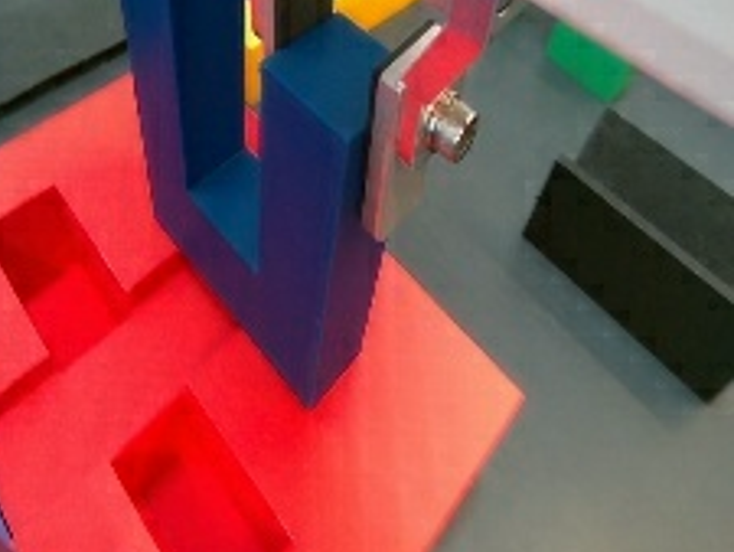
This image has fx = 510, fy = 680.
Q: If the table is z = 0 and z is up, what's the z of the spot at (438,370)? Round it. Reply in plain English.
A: Relative to the table, the height of the spot at (438,370) is 0.05 meters.
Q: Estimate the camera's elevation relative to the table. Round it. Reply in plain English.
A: The camera is 0.23 meters above the table.
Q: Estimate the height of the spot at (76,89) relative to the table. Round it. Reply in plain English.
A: Relative to the table, the height of the spot at (76,89) is 0.00 meters.
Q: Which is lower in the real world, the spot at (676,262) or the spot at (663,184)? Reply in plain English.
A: Of the spot at (676,262) and the spot at (663,184), the spot at (663,184) is lower.
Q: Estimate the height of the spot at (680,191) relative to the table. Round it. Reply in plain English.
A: Measured up from the table, the spot at (680,191) is at 0.03 meters.
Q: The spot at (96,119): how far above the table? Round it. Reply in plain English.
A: Relative to the table, the height of the spot at (96,119) is 0.05 meters.
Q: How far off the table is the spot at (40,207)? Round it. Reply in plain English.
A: Relative to the table, the height of the spot at (40,207) is 0.05 meters.
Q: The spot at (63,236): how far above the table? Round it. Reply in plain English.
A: Measured up from the table, the spot at (63,236) is at 0.03 meters.
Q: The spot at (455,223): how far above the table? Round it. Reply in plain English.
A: Measured up from the table, the spot at (455,223) is at 0.00 meters.
